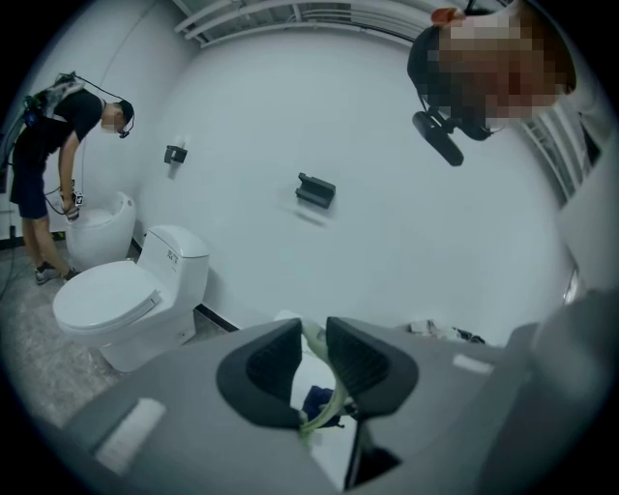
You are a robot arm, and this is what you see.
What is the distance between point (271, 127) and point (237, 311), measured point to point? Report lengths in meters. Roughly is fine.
Close to 1.15 m.
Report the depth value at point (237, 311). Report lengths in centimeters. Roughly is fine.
Close to 84 cm.
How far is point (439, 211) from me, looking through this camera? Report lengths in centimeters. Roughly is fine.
It's about 60 cm away.
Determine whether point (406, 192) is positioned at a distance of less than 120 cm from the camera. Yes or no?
Yes.
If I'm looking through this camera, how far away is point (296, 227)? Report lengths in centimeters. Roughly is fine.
72 cm.
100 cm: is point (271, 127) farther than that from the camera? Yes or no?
No.
